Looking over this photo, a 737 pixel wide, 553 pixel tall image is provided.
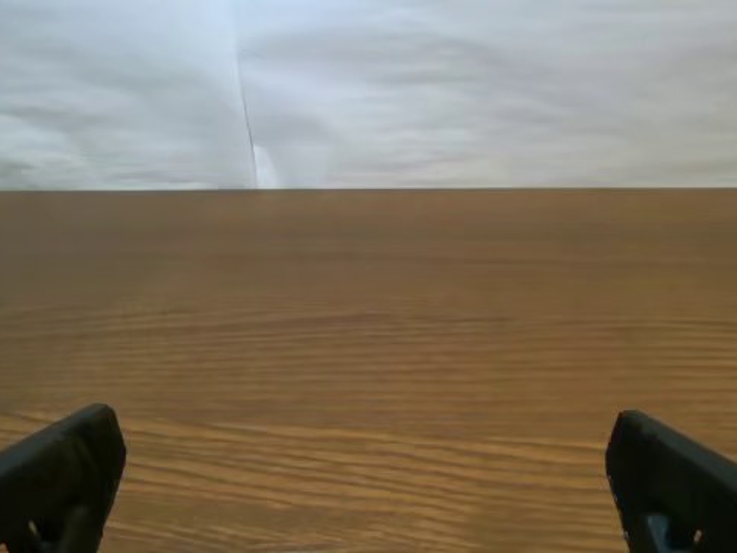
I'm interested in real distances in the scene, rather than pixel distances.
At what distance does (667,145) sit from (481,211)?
0.738 ft

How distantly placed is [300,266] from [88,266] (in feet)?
0.727

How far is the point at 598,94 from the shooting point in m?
0.552

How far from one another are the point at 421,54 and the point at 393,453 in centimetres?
43.1

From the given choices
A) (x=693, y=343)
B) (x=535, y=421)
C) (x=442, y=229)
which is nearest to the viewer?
(x=535, y=421)

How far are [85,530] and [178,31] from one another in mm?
600

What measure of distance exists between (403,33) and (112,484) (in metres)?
0.545

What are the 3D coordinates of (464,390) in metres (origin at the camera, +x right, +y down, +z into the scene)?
(0.065, 0.078, 0.342)

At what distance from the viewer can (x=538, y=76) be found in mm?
549

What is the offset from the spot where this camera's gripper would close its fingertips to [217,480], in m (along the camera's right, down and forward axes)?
(-0.087, 0.087, 0.190)

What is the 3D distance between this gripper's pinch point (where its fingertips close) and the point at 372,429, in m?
0.228

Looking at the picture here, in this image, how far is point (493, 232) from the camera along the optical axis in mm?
528

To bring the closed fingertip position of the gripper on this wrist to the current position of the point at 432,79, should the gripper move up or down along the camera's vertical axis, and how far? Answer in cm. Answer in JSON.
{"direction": "up", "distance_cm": 25.2}

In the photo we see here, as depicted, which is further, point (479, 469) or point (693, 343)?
point (693, 343)

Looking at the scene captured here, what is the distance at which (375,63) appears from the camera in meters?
0.561

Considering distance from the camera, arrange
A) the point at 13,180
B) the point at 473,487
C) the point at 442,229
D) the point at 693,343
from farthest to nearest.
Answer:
1. the point at 13,180
2. the point at 442,229
3. the point at 693,343
4. the point at 473,487

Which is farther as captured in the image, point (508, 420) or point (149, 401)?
point (149, 401)

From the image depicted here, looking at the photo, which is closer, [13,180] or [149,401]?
[149,401]

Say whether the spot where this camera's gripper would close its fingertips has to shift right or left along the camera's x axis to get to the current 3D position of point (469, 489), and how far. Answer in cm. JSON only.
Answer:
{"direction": "right", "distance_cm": 5.7}

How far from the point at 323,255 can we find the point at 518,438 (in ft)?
0.885

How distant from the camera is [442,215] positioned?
569 millimetres

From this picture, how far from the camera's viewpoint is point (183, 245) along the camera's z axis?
539mm

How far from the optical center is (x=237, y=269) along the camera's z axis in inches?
19.43

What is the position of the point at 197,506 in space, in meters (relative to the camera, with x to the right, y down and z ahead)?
(-0.095, 0.127, 0.275)

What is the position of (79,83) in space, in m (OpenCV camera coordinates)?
(-0.355, -0.236, 0.611)

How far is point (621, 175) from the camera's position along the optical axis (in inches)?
23.51

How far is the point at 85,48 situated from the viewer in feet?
1.929
